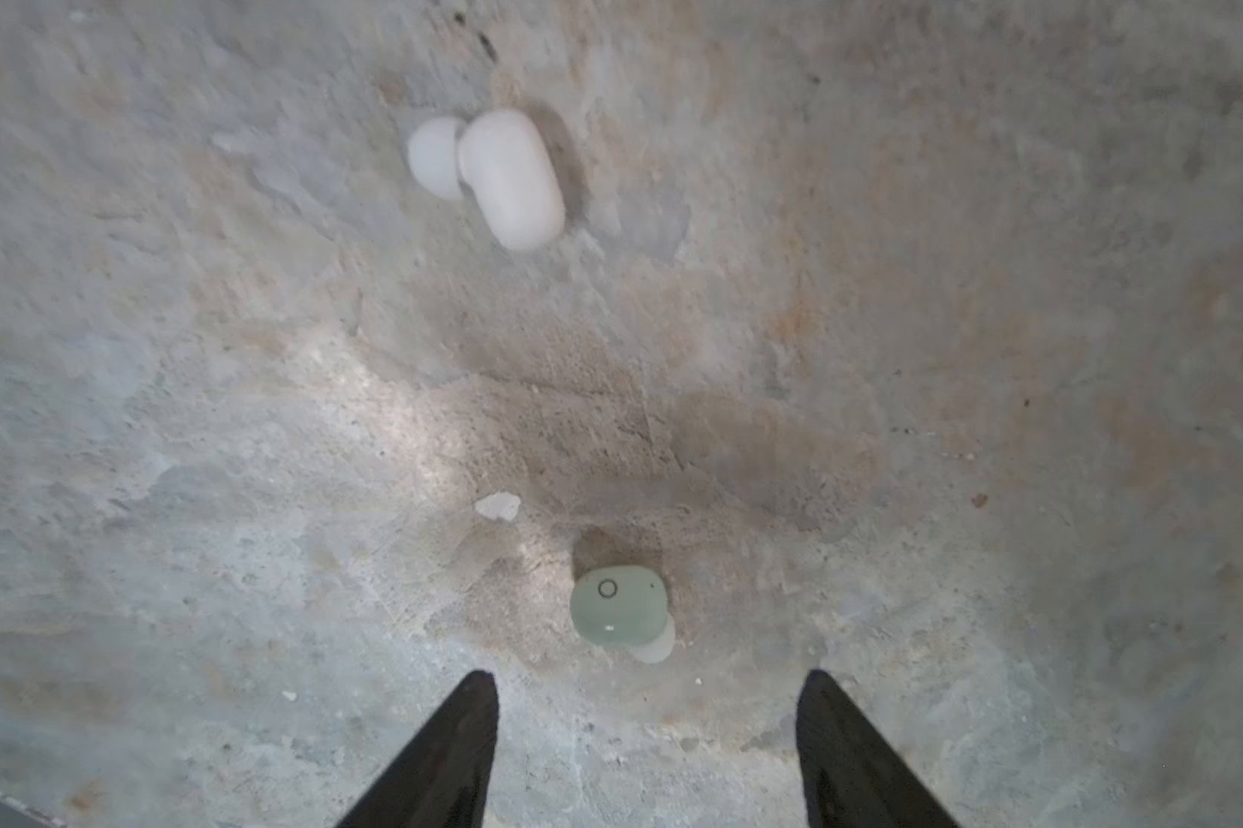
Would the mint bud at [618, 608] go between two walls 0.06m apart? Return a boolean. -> True
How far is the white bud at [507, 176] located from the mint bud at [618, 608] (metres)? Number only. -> 0.088
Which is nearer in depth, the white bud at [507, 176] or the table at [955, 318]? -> white bud
